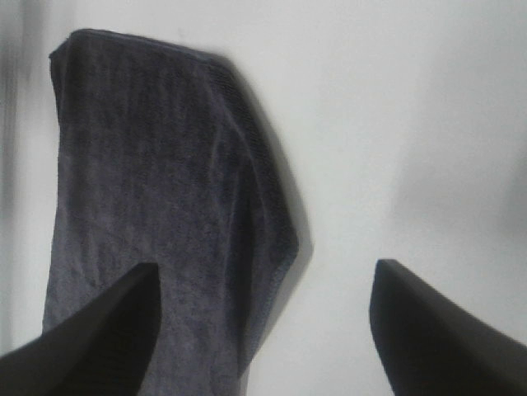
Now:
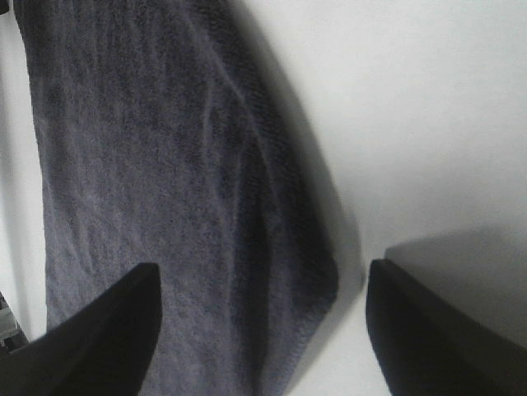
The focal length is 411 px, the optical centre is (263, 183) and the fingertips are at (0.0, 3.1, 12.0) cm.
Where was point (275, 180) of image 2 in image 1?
[261, 185]
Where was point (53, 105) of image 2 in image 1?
[79, 144]
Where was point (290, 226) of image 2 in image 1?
[269, 212]
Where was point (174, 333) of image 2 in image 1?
[173, 319]
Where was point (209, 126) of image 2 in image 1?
[216, 155]
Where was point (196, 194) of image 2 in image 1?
[201, 204]
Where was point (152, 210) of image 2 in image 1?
[163, 221]
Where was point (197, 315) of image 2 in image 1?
[195, 298]
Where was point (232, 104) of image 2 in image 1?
[235, 140]
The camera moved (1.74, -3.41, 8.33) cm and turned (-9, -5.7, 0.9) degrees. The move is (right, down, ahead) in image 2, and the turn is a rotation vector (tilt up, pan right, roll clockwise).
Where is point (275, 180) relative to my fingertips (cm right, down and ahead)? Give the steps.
Same point in image 1: (261, 185)
Lens distortion: small
Corrected for the turn = (261, 185) rotated by (9, 5.7, -0.9) degrees = (302, 119)
Parallax in y = 119 - 180 = -61 px
Pixels from centre = 119 - 183 = -64 px
Depth = (focal length * move down - pixels from centre * move ahead) / parallax = (411 * (-3.41) - (-64) * 8.33) / (-61) = (-1401.51 - (-533.12)) / (-61) = -868.39 / (-61) = 14.2 cm
Right of the camera = (x - centre x) * depth / focal length = (275 - 263) * 14.2 / 411 = 0.4 cm
Down from the camera = (y - centre y) * depth / focal length = (180 - 183) * 14.2 / 411 = -0.1 cm
Offset = (right, down, depth) - fingertips = (0.4, -0.1, 14.2) - (0.0, 3.1, 12.0) = (0.4, -3.2, 2.2) cm
Is that point where the fingertips would close? no
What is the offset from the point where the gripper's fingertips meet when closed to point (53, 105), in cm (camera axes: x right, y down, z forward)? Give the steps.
Same point in image 1: (79, 144)
Lens distortion: small
Corrected for the turn = (79, 144) rotated by (9, 5.7, -0.9) degrees = (121, 83)
Parallax in x = 121 - 53 = 68 px
Pixels from centre = 121 - 263 = -142 px
Depth = (focal length * move right - pixels from centre * move ahead) / parallax = (411 * 1.74 - (-142) * 8.33) / 68 = (715.14 - (-1182.86)) / 68 = 1898 / 68 = 27.9 cm
Right of the camera ≈ -14.1 cm
Down from the camera ≈ -5.3 cm
Offset = (right, down, depth) - fingertips = (-14.1, -5.3, 27.9) - (0.0, 3.1, 12.0) = (-14.1, -8.4, 15.9) cm
Is that point where the fingertips would close? no
